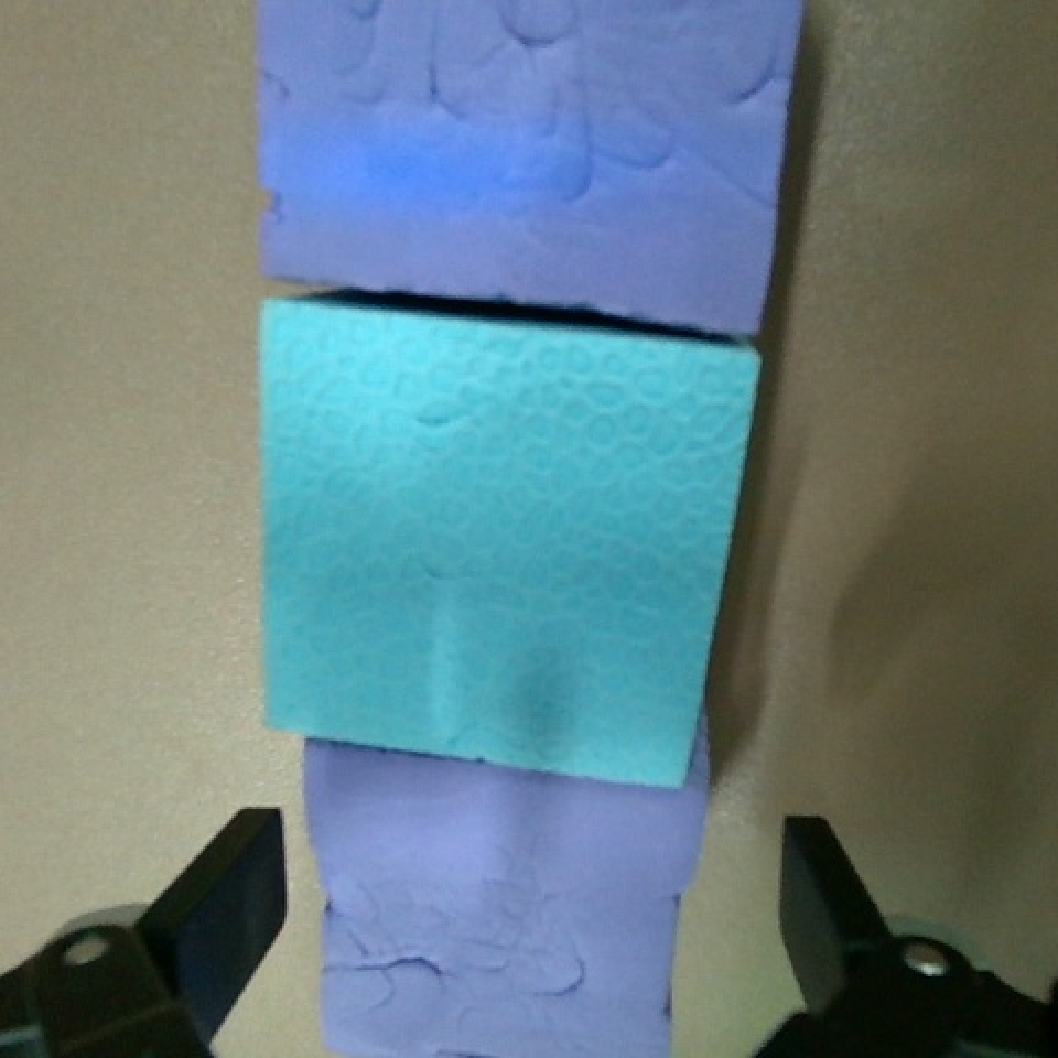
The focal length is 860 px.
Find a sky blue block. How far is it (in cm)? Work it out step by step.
Location: (492, 543)
Edge pixels: (264, 515), (723, 569)
Size in the image = sqrt((723 - 264)^2 + (569 - 515)^2) = 462 px
Physical size: about 6.0 cm
Distance = focal length * physical size / size in the image = 860 * 6.0 / 462 = 11.2 cm
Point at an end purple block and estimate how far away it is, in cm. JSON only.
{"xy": [505, 926], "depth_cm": 13.3}
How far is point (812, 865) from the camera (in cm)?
13.2
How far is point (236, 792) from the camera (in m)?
0.191
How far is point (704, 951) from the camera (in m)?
0.204
